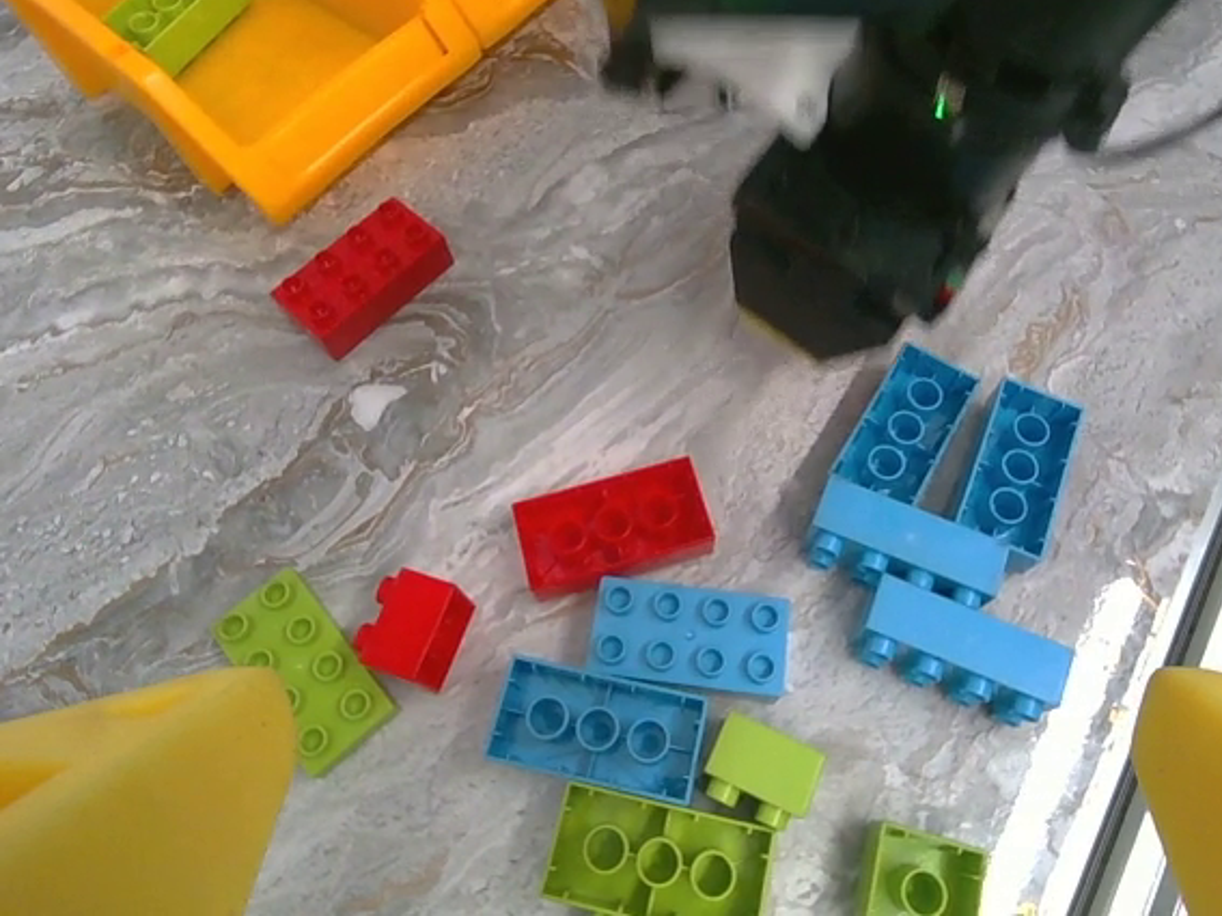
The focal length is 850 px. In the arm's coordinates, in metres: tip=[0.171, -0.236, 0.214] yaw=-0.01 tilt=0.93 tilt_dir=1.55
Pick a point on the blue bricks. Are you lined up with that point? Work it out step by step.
Blue bricks: pixel (1011, 468)
Spot straight below the gripper: (704, 798)
Error right in the picture ≈ 0.113 m
Error up in the picture ≈ 0.111 m
Picture right, in the arm's axes = (cos(yaw), sin(yaw)) = (cos(-0.01), sin(-0.01)) = (1.000, -0.010)
Picture up, in the arm's axes = (-sin(yaw), cos(yaw)) = (0.010, 1.000)
Move = error right * picture right + error up * picture up = 0.113 * (1.000, -0.010) + 0.111 * (0.010, 1.000) = (0.114, 0.110) m
New position = tip + move = (0.171, -0.236) + (0.114, 0.110) = (0.285, -0.126) m
Distance to move = sqrt(0.114^2 + 0.110^2) = 0.158 m
Lined up (within 0.02 m)? 0.158 >= 0.02, so no
